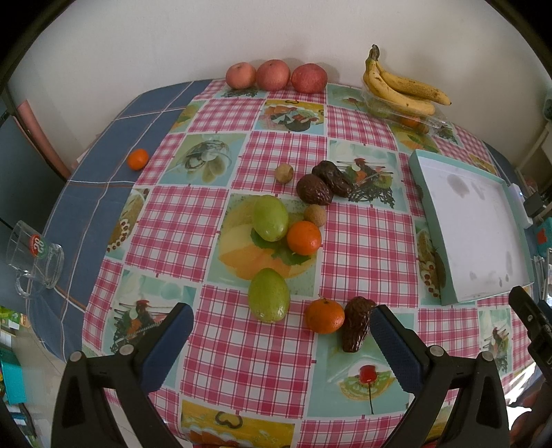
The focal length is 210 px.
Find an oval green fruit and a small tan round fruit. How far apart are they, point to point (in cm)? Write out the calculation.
Oval green fruit: at (269, 295), depth ≈ 17.9 cm
Small tan round fruit: at (315, 215), depth ≈ 22.6 cm
Difference in the image plane ≈ 8.8 cm
Depth difference = 22.6 - 17.9 = 4.7 cm
Total distance = sqrt(difference in the image plane^2 + depth difference^2) = sqrt(8.8^2 + 4.7^2) = 10.0 cm
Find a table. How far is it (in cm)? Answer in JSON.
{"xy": [248, 362], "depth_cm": 18.0}
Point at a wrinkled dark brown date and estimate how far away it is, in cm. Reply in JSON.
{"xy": [357, 324], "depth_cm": 17.6}
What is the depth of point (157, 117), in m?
0.36
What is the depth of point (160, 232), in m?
0.24
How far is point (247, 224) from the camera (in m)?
0.25
